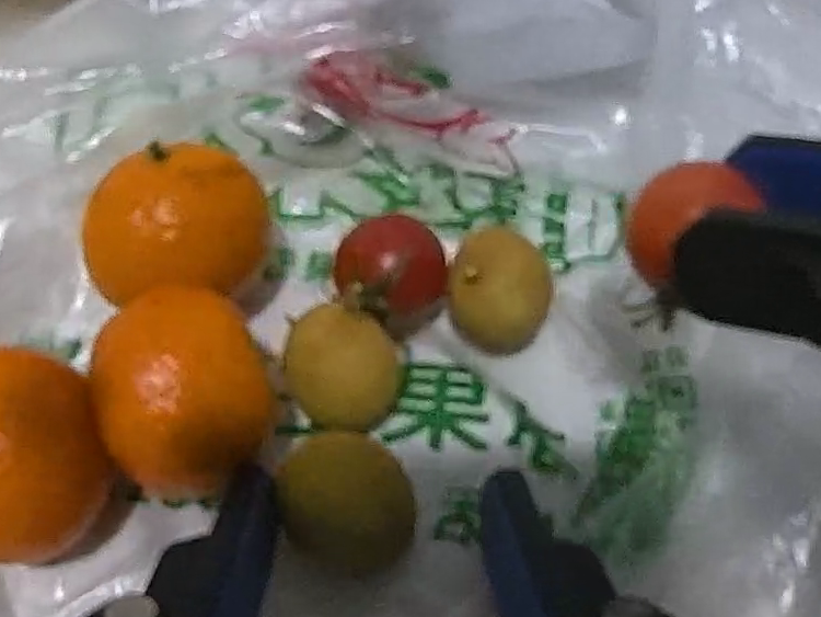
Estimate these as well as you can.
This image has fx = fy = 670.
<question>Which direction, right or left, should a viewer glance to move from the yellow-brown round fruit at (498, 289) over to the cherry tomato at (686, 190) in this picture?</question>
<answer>right</answer>
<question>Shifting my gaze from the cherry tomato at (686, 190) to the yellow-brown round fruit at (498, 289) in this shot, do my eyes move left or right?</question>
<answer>left</answer>
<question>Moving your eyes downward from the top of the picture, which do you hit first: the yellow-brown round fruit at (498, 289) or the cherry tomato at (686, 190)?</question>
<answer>the cherry tomato</answer>
